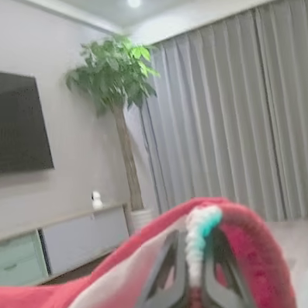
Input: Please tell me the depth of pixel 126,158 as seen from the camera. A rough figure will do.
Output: The camera is 375 centimetres from pixel 126,158.
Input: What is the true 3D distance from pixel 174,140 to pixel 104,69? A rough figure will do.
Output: Roughly 120 centimetres in a straight line.
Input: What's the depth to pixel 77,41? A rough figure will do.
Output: 377 centimetres or so.
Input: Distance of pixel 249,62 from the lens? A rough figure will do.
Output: I'd estimate 383 centimetres.
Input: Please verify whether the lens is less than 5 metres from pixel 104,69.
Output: Yes.
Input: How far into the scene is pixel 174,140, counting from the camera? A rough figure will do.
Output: It's about 430 centimetres away.
